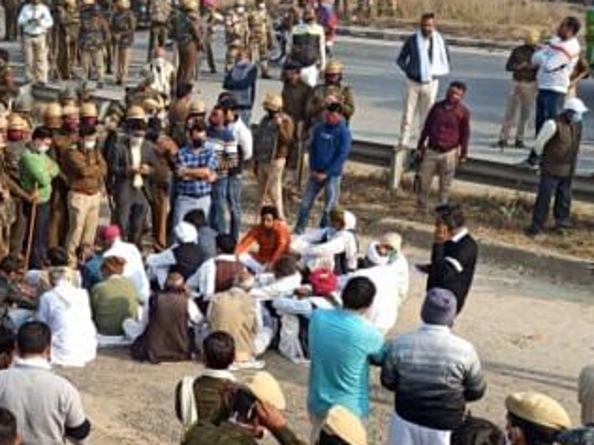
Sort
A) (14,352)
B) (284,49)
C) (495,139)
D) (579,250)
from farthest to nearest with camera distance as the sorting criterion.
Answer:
(284,49) > (495,139) > (579,250) > (14,352)

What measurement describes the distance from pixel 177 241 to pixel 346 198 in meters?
4.18

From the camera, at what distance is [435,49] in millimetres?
14949

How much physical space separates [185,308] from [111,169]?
2.92 meters

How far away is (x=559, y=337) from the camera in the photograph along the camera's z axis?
11.0 m

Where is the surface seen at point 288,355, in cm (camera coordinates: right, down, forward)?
(-7, 115, 1013)

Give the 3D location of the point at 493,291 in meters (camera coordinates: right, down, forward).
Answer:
(1.99, 0.71, 12.09)

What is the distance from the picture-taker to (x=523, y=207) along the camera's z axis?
1417cm

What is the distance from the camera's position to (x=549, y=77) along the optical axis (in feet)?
48.4

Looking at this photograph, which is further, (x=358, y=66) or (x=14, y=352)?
(x=358, y=66)

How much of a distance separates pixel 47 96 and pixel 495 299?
9.82 m

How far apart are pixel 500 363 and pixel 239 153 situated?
12.6 feet

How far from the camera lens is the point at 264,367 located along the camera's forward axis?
997 cm

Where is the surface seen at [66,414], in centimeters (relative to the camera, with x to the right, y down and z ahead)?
(-112, 93, 565)

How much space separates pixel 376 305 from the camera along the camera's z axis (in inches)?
384

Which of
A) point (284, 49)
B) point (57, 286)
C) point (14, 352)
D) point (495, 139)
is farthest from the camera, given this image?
point (284, 49)

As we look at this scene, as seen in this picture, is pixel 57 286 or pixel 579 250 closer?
pixel 57 286

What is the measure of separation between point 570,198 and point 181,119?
175 inches

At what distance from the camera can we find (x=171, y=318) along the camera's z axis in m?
9.83

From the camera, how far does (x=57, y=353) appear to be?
9461 millimetres

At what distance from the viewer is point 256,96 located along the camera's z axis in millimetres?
21026

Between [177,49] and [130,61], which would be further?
[130,61]

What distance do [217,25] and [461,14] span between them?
8487mm
